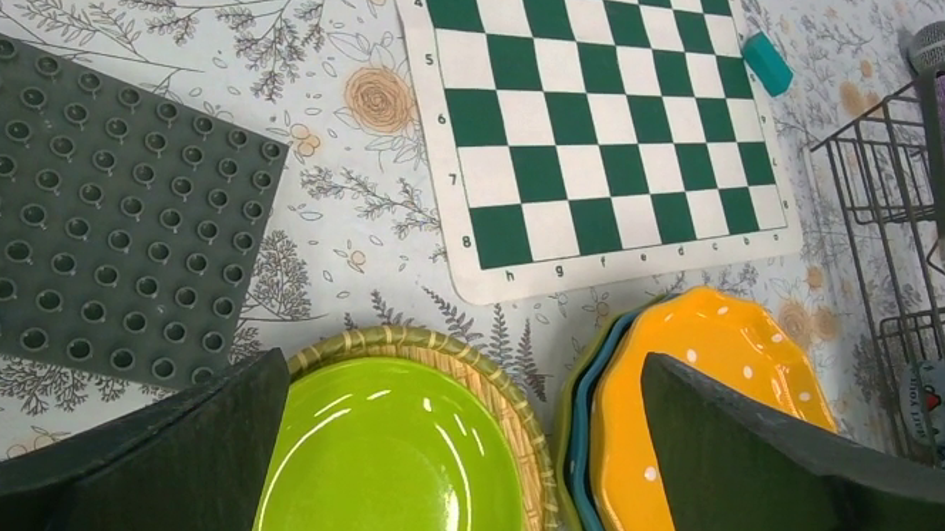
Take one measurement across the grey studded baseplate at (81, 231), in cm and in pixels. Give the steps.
Real size ≈ 12.5 cm
Endpoints: (32, 358), (137, 87)
Size in pixels = √((137 − 32)² + (358 − 87)²) = 291 px
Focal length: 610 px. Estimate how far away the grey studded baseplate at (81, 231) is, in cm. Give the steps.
Distance from the camera = focal length × real size / size in pixels = 610 × 12.5 / 291 = 26.2 cm
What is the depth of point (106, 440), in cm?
9.0
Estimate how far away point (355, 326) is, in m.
0.312
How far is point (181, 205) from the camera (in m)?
0.274
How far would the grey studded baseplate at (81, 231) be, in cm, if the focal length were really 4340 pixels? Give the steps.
Distance from the camera = focal length × real size / size in pixels = 4340 × 12.5 / 291 = 186.4 cm
